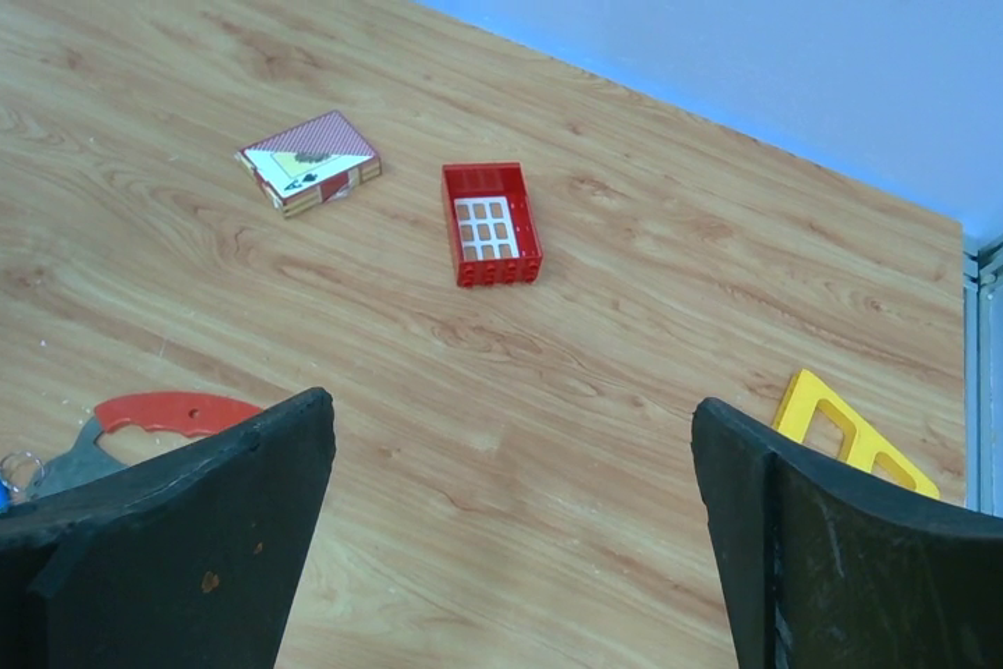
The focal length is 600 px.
To grasp the playing-card box, the gripper must open about 9.3 centimetres.
The playing-card box sits 47.7 centimetres from the camera.
